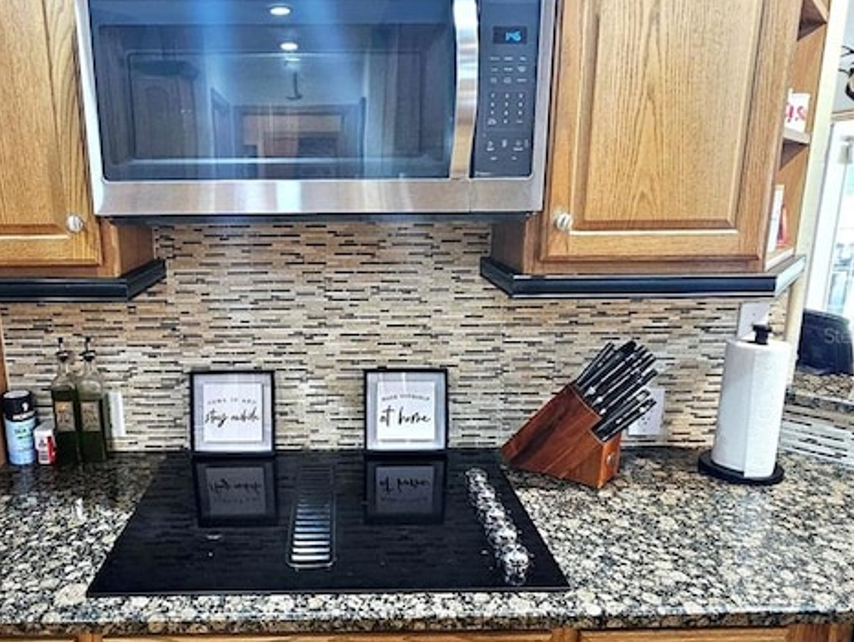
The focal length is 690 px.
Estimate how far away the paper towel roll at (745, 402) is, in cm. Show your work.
Endpoints: (764, 325), (740, 479)
Physical size ~ 33.8 cm
Size in the image = sqrt((764 - 740)**2 + (479 - 325)**2) = 156 px
Depth = focal length * physical size / size in the image = 690 * 33.8 / 156 = 149.5 cm
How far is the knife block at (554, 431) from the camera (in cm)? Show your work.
Endpoints: (510, 470), (581, 398)
Physical size ~ 22.9 cm
Size in the image = sqrt((581 - 510)**2 + (470 - 398)**2) = 101 px
Depth = focal length * physical size / size in the image = 690 * 22.9 / 101 = 156.4 cm
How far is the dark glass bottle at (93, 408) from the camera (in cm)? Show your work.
Endpoints: (89, 337), (96, 463)
Physical size ~ 30.8 cm
Size in the image = sqrt((96 - 89)**2 + (463 - 337)**2) = 126 px
Depth = focal length * physical size / size in the image = 690 * 30.8 / 126 = 168.7 cm
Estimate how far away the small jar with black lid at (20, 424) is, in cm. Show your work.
Endpoints: (16, 389), (22, 468)
Physical size ~ 19.0 cm
Size in the image = sqrt((22 - 16)**2 + (468 - 389)**2) = 79 px
Depth = focal length * physical size / size in the image = 690 * 19.0 / 79 = 165.9 cm
